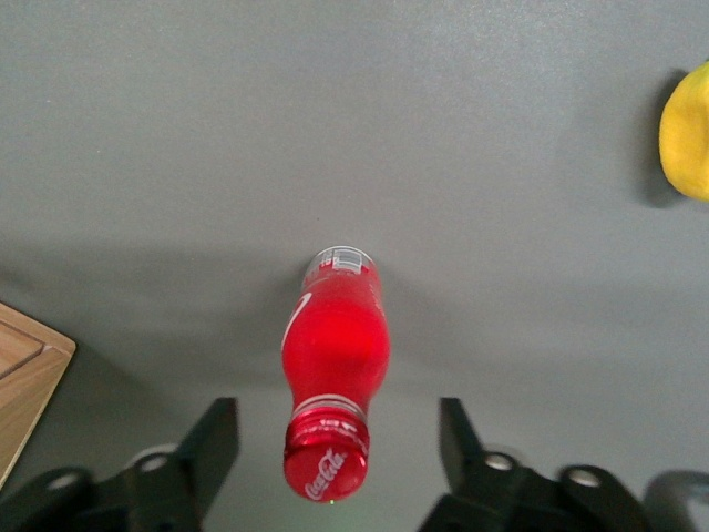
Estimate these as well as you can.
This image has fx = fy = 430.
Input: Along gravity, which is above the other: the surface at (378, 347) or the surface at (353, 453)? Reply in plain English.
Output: Of the surface at (378, 347) and the surface at (353, 453), the surface at (353, 453) is higher.
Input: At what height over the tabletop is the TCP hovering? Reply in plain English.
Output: The tool tip's height over the tabletop is 155 millimetres.
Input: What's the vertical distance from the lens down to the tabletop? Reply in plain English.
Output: The lens's height over the tabletop is 289 millimetres.
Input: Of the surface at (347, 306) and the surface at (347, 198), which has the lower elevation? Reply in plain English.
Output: The one that's lower is the surface at (347, 198).
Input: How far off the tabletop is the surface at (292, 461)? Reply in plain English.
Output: Measured up from the tabletop, the surface at (292, 461) is at 181 millimetres.
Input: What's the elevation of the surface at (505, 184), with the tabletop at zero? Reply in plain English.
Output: The surface at (505, 184) is 0 millimetres above the tabletop.
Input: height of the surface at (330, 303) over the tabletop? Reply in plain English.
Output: Measured up from the tabletop, the surface at (330, 303) is at 114 millimetres.
